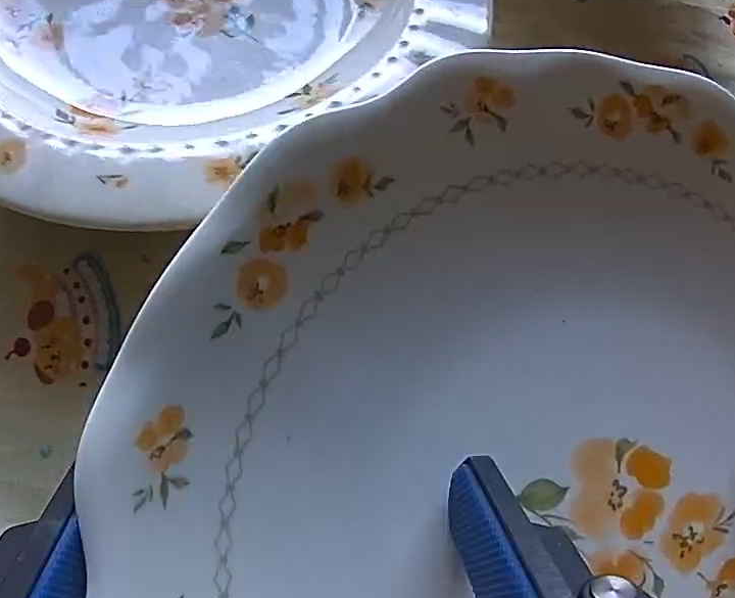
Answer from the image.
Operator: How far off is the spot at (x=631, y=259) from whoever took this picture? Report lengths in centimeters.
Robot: 14.6 cm
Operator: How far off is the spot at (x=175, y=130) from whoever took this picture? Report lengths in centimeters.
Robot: 17.5 cm
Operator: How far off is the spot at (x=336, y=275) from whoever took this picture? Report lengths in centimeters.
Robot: 12.5 cm
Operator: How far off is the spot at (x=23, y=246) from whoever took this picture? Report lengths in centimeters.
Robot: 17.4 cm
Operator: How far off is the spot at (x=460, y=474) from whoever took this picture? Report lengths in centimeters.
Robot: 12.1 cm
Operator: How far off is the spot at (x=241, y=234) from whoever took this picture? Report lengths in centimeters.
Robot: 11.1 cm
